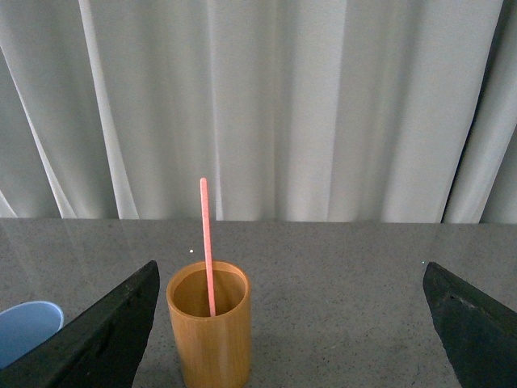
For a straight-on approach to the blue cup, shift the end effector 0.24m left and 0.20m down.
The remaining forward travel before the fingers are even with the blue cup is 0.14m.
